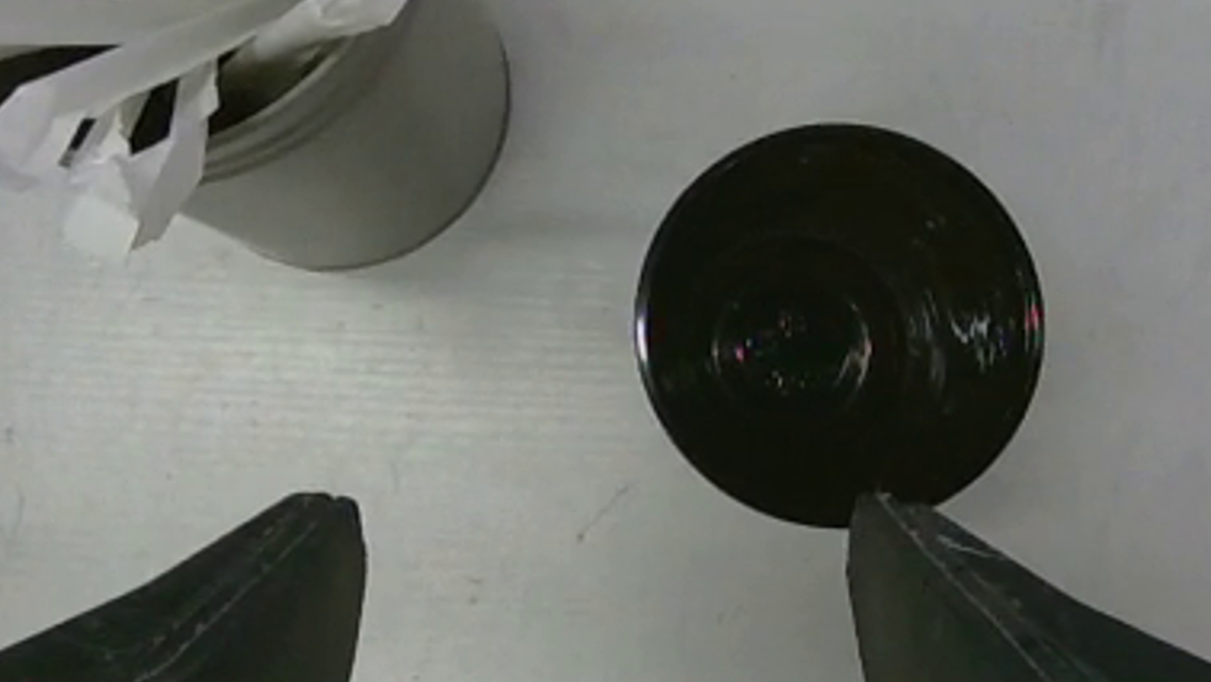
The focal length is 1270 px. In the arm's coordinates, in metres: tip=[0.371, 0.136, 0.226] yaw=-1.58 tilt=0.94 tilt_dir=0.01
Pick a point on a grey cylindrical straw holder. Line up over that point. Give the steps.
Grey cylindrical straw holder: at (347, 164)
Going straight down, the gripper lands at: (612, 432)
Offset right in the picture: about -0.057 m
Offset up in the picture: about 0.060 m
Picture right, in the arm's axes = (cos(yaw), sin(yaw)) = (cos(-1.58), sin(-1.58)) = (-0.009, -1.000)
Picture up, in the arm's axes = (-sin(yaw), cos(yaw)) = (1.000, -0.009)
Move = offset right * picture right + offset up * picture up = -0.057 * (-0.009, -1.000) + 0.060 * (1.000, -0.009) = (0.061, 0.056) m
Target = tip + move = (0.371, 0.136) + (0.061, 0.056) = (0.432, 0.192) m
Length of the move = sqrt(0.061^2 + 0.056^2) = 0.083 m
Lined up already (within 0.02 m)? 0.083 >= 0.02, so no
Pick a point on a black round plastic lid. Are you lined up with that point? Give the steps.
Black round plastic lid: at (840, 299)
Going straight down, the gripper lands at: (612, 432)
Offset right in the picture: about 0.064 m
Offset up in the picture: about 0.038 m
Picture right, in the arm's axes = (cos(yaw), sin(yaw)) = (cos(-1.58), sin(-1.58)) = (-0.009, -1.000)
Picture up, in the arm's axes = (-sin(yaw), cos(yaw)) = (1.000, -0.009)
Move = offset right * picture right + offset up * picture up = 0.064 * (-0.009, -1.000) + 0.038 * (1.000, -0.009) = (0.037, -0.064) m
Target = tip + move = (0.371, 0.136) + (0.037, -0.064) = (0.408, 0.072) m
Length of the move = sqrt(0.037^2 + (-0.064)^2) = 0.074 m
Lined up (within 0.02 m)? 0.074 >= 0.02, so no
